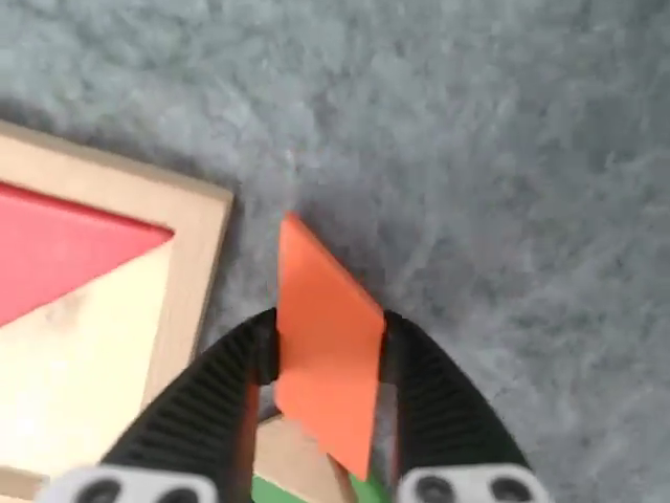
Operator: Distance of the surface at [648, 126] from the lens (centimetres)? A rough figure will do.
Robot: 10 centimetres
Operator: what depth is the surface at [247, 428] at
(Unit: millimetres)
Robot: 90 millimetres
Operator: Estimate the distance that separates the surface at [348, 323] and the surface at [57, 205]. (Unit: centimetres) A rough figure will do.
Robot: 7 centimetres
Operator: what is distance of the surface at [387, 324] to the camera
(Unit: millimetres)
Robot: 112 millimetres
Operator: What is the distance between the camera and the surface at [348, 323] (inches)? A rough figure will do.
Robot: 4 inches
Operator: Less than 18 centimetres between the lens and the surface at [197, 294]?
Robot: yes
